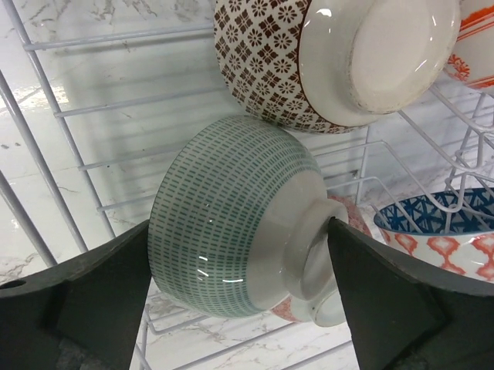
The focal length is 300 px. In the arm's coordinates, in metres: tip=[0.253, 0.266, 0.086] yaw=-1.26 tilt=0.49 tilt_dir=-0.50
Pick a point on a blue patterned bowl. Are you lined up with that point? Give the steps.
Blue patterned bowl: pixel (242, 208)
Where the gripper would land: (241, 227)
Error right in the image ≈ -0.006 m
Error up in the image ≈ 0.025 m
Image right, in the arm's axes = (cos(yaw), sin(yaw)) = (cos(-1.26), sin(-1.26)) = (0.306, -0.952)
Image up, in the arm's axes = (-sin(yaw), cos(yaw)) = (0.952, 0.306)
Move = error right × image right + error up × image up = -0.006 × (0.306, -0.952) + 0.025 × (0.952, 0.306) = (0.022, 0.013) m
Target = tip + move = (0.253, 0.266) + (0.022, 0.013) = (0.275, 0.279) m
Length of the move = √(0.022² + 0.013²) = 0.026 m
Lined up (within 0.02 m)? 0.026 ≥ 0.02, so no
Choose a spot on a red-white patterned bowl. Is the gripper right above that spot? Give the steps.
Red-white patterned bowl: pixel (471, 63)
Where the gripper would land: (241, 227)
Error right in the image ≈ 0.118 m
Error up in the image ≈ 0.070 m
Image right, in the arm's axes = (cos(yaw), sin(yaw)) = (cos(-1.26), sin(-1.26)) = (0.306, -0.952)
Image up, in the arm's axes = (-sin(yaw), cos(yaw)) = (0.952, 0.306)
Move = error right × image right + error up × image up = 0.118 × (0.306, -0.952) + 0.070 × (0.952, 0.306) = (0.103, -0.091) m
Target = tip + move = (0.253, 0.266) + (0.103, -0.091) = (0.356, 0.175) m
Length of the move = √(0.103² + (-0.091)²) = 0.137 m
Lined up (within 0.02 m)? 0.137 ≥ 0.02, so no
